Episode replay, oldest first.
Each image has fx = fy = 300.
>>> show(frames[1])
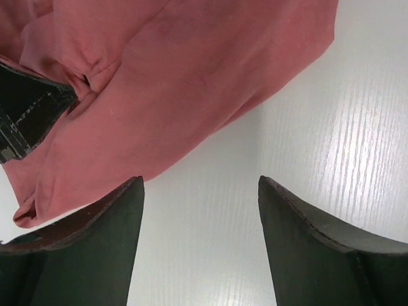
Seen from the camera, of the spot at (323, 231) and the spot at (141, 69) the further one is the spot at (141, 69).
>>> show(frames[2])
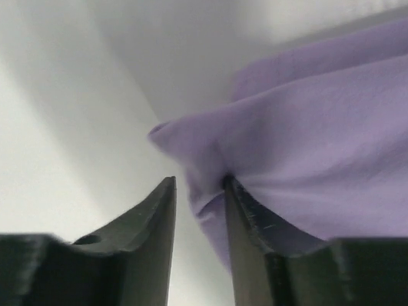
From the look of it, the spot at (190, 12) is 5.3 in from the camera.
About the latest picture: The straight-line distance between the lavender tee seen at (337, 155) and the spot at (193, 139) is 2.7 in.
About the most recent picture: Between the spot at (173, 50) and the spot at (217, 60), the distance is 0.9 in.
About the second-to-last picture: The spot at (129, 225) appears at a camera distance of 4.7 in.
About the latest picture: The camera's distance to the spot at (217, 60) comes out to 5.6 in.
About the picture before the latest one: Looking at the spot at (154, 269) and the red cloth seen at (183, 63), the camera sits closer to the red cloth seen at (183, 63).
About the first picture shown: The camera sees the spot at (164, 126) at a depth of 10.5 in.
